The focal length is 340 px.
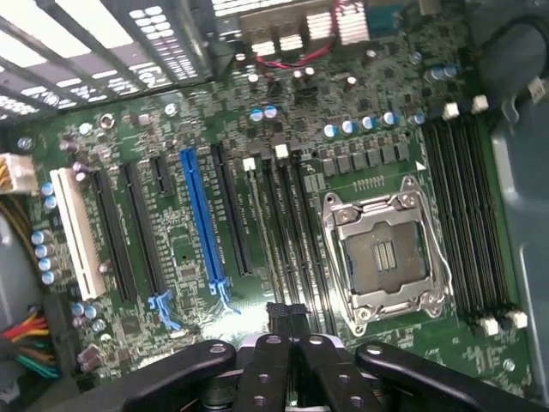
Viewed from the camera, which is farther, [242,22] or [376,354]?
[242,22]

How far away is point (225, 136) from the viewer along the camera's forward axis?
0.229m

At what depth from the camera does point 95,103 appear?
220 millimetres

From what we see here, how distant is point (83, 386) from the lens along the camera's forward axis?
0.759ft

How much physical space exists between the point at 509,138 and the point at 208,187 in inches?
8.06

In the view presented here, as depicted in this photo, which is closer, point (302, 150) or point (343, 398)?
point (343, 398)

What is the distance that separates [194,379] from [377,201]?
0.577ft

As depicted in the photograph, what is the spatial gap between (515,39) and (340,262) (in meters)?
0.170

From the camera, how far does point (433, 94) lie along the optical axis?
23.3cm

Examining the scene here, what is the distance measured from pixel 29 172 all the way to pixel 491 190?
1.027ft

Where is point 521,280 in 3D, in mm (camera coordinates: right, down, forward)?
(175, 50, 236)

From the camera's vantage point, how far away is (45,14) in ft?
0.411

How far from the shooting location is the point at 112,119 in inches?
8.86

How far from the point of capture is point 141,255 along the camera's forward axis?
0.748 feet

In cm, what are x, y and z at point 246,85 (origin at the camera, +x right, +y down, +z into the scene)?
(-1.8, -8.4, 22.8)

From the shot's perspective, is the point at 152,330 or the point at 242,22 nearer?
the point at 242,22

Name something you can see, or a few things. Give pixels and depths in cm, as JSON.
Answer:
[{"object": "socket", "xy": [385, 254], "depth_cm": 23.4}]

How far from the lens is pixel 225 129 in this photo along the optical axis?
22.9 centimetres
